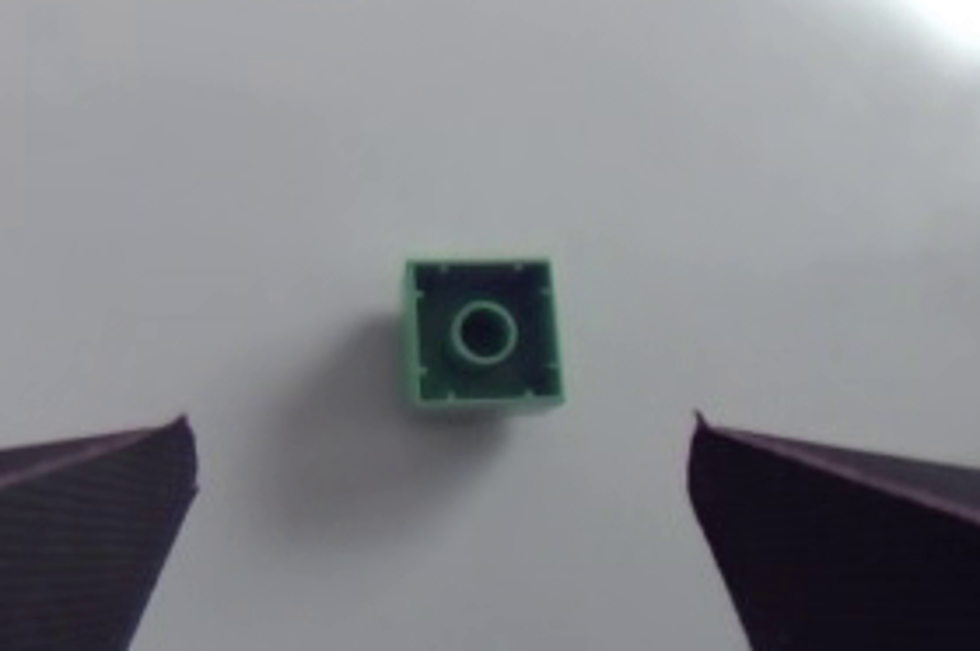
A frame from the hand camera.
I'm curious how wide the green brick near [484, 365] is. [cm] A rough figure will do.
Roughly 3 centimetres
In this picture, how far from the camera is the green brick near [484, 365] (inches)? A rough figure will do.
Roughly 6 inches
